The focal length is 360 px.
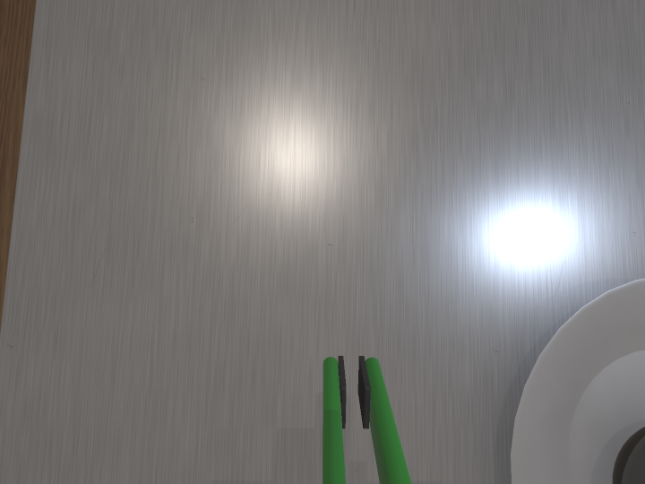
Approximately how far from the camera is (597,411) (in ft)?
0.755

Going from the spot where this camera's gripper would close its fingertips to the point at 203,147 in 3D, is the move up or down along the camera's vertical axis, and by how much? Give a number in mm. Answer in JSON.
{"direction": "up", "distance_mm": 109}

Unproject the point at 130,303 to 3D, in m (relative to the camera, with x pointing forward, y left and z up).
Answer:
(0.221, 0.119, -0.038)

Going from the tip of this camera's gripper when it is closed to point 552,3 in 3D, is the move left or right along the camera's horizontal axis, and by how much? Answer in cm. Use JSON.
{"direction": "right", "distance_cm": 15.7}

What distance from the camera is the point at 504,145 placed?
24.8 cm

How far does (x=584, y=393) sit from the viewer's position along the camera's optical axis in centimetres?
23.1

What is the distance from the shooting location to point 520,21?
0.258 m

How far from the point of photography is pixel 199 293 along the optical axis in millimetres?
225

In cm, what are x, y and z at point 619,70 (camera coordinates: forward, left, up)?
(26.0, -21.5, 12.4)

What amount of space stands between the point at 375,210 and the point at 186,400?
168 mm

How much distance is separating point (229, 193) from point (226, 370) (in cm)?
11.2

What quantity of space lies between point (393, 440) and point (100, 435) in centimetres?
20.5

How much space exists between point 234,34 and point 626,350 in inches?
13.17

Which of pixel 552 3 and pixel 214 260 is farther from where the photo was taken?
pixel 552 3

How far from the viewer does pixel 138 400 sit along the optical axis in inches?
8.51

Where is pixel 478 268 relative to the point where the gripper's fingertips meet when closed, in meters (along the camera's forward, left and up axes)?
(0.109, -0.094, 0.030)

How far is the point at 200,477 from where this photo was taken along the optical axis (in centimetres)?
21.4

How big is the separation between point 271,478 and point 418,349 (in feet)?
0.392

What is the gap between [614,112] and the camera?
256 millimetres

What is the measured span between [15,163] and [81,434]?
87.1 cm

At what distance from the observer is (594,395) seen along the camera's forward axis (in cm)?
23.1

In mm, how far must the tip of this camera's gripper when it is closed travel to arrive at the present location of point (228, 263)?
125

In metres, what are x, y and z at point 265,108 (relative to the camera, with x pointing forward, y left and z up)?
(0.239, 0.038, 0.089)

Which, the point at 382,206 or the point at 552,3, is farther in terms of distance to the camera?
the point at 552,3
